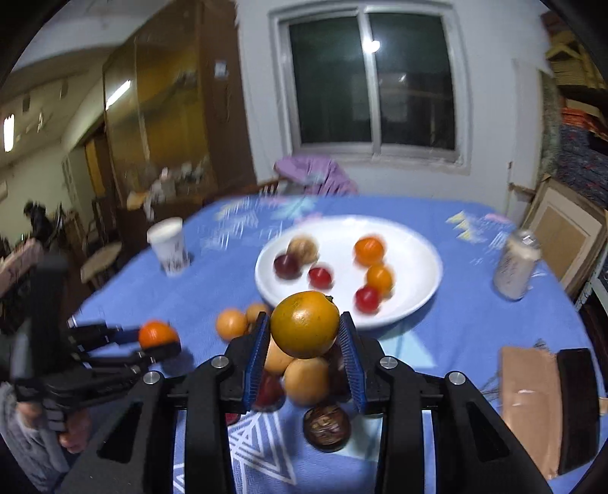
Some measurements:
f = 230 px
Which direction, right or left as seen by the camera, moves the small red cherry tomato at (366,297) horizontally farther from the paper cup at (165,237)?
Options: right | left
right
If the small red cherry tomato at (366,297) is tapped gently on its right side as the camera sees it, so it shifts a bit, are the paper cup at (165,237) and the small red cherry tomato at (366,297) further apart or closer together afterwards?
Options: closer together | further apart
closer together
